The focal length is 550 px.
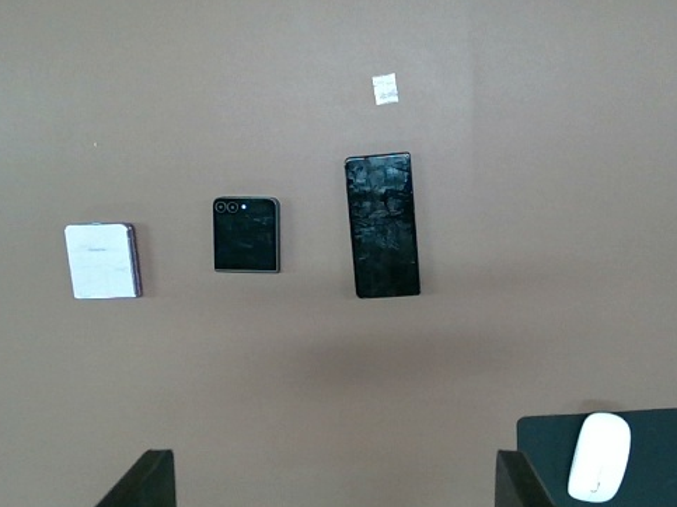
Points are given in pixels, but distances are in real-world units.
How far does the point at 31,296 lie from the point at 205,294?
0.691 ft

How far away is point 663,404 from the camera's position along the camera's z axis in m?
0.60

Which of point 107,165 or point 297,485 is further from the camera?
point 297,485

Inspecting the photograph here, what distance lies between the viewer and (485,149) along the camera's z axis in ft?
1.89

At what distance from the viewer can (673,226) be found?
56.7cm

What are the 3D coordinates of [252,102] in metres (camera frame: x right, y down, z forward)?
(-0.092, -0.163, 0.594)

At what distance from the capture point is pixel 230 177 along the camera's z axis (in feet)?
2.01

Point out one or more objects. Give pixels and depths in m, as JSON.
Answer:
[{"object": "long black slab", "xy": [383, 226], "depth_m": 0.594}, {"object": "white mouse", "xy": [600, 457], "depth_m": 0.603}, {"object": "small white scrap", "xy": [387, 90], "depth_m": 0.575}]

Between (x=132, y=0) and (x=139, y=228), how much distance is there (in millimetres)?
244

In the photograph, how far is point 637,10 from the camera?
1.749 feet

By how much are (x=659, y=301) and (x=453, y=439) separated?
282 millimetres

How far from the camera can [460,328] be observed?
612 millimetres

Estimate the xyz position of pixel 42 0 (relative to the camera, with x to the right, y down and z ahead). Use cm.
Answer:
(-31.4, -26.9, 59.5)

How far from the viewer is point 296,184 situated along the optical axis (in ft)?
1.99

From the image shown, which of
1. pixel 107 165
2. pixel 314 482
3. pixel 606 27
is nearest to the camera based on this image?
pixel 606 27

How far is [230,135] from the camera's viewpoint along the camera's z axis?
0.60 m

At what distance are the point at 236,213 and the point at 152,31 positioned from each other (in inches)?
8.34

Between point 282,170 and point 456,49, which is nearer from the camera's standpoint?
point 456,49
